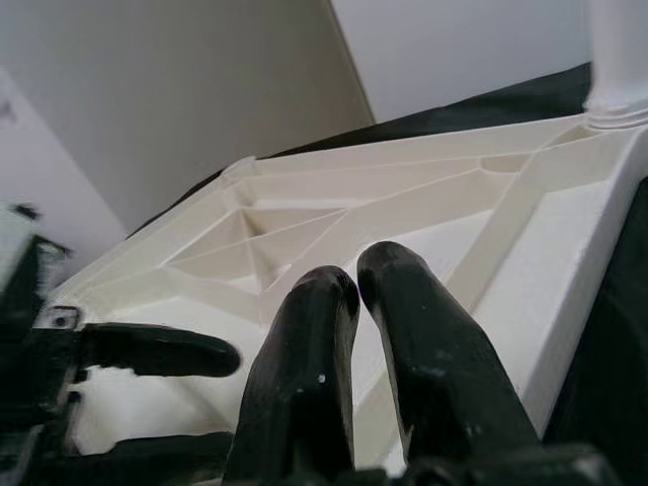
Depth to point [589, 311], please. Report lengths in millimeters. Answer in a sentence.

The range from the camera to point [589, 311] is 177 mm.

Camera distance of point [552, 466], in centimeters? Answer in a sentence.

The camera sees point [552, 466] at a depth of 5.0 cm.

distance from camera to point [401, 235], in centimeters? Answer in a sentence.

Seen from the camera, point [401, 235] lies at a depth of 27.3 cm.

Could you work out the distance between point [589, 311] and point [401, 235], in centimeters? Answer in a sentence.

Taking depth into account, point [589, 311] and point [401, 235] are 12.0 cm apart.

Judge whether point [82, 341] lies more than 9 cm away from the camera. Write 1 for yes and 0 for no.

1

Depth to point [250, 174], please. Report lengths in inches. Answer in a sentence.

Looking through the camera, point [250, 174] is about 19.1 in away.

